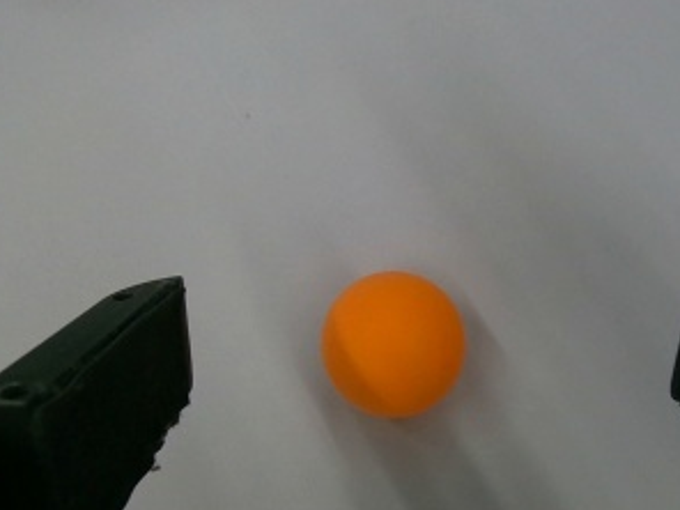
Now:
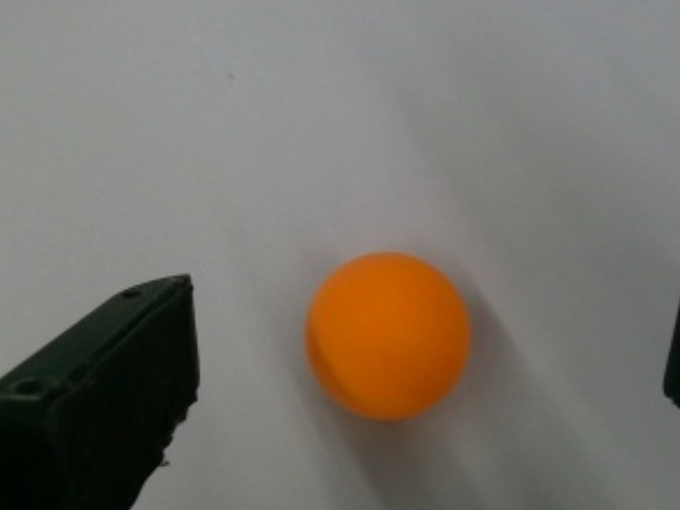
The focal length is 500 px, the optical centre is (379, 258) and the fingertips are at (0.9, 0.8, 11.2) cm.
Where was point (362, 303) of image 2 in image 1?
[372, 315]
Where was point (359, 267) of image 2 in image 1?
[368, 284]
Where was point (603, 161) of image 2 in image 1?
[582, 186]
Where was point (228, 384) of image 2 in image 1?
[246, 390]
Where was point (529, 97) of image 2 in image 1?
[514, 129]
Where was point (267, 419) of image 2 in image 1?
[283, 421]
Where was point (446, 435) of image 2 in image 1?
[450, 432]
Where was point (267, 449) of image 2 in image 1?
[283, 448]
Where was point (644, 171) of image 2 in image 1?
[621, 195]
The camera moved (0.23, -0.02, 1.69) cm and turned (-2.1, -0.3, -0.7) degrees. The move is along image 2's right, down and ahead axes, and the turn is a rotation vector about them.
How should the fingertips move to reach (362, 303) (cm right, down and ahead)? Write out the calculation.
Same point in image 1: (372, 315)
Lens distortion: small
Corrected for the turn = (372, 315) rotated by (2.1, 0.3, 0.7) degrees = (374, 296)
Disparity in x = 374 - 362 = 12 px
Pixels from centre = 374 - 379 = -5 px
Depth = (focal length * move right - pixels from centre * move ahead) / disparity = (500 * 0.23 - (-5) * 1.69) / 12 = (115 - (-8.45)) / 12 = 123.45 / 12 = 10.3 cm
Right of the camera = (x - centre x) * depth / focal length = (362 - 379) * 10.3 / 500 = -0.4 cm
Down from the camera = (y - centre y) * depth / focal length = (303 - 258) * 10.3 / 500 = 0.9 cm
Offset = (right, down, depth) - fingertips = (-0.4, 0.9, 10.3) - (0.9, 0.8, 11.2) = (-1.3, 0.1, -0.9) cm
Between the fingers? yes
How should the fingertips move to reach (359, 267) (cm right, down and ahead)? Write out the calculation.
Same point in image 1: (368, 284)
Lens distortion: small
Corrected for the turn = (368, 284) rotated by (2.1, 0.3, 0.7) degrees = (370, 266)
Disparity in x = 370 - 359 = 11 px
Pixels from centre = 370 - 379 = -9 px
Depth = (focal length * move right - pixels from centre * move ahead) / disparity = (500 * 0.23 - (-9) * 1.69) / 11 = (115 - (-15.21)) / 11 = 130.21 / 11 = 11.8 cm
Right of the camera = (x - centre x) * depth / focal length = (359 - 379) * 11.8 / 500 = -0.5 cm
Down from the camera = (y - centre y) * depth / focal length = (267 - 258) * 11.8 / 500 = 0.2 cm
Offset = (right, down, depth) - fingertips = (-0.5, 0.2, 11.8) - (0.9, 0.8, 11.2) = (-1.4, -0.6, 0.6) cm
Between the fingers? maybe
